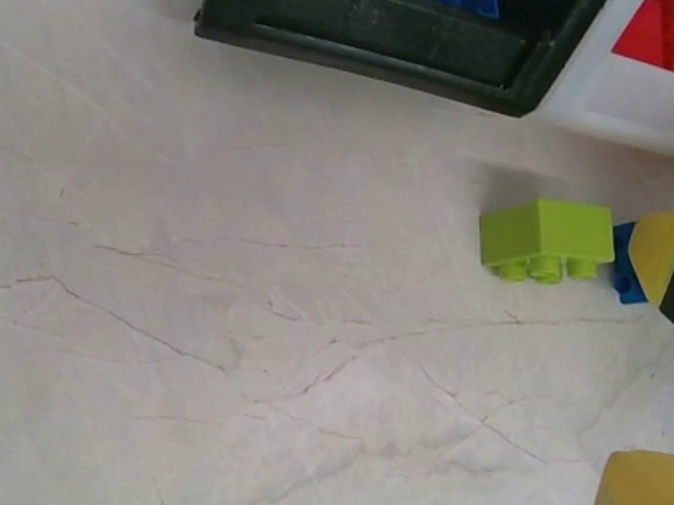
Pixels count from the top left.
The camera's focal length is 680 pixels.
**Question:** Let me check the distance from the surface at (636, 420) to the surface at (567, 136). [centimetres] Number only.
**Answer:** 11.5

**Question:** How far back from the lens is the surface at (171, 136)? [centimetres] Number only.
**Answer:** 21.4

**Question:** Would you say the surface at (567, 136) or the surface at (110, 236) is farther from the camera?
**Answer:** surface at (567, 136)

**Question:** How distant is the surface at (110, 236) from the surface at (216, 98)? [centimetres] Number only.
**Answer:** 5.9

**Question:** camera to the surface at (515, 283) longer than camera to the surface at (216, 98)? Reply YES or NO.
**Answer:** YES

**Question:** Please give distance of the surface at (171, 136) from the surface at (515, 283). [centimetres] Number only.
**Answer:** 13.9

